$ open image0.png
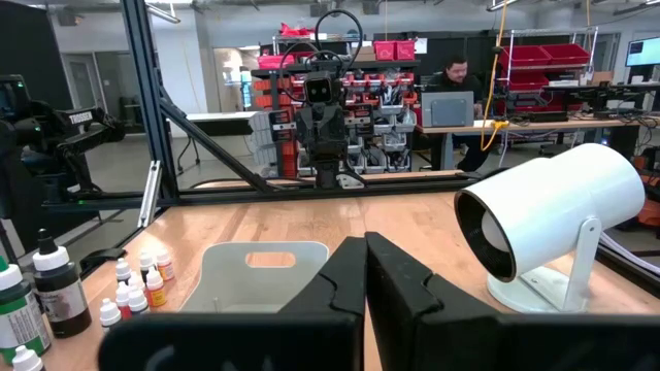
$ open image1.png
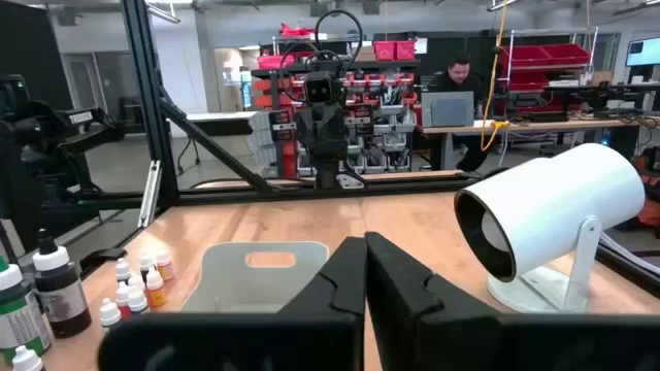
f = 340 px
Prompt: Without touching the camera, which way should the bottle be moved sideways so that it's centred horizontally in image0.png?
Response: right

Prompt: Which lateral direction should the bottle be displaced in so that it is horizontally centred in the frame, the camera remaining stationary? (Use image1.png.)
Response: right

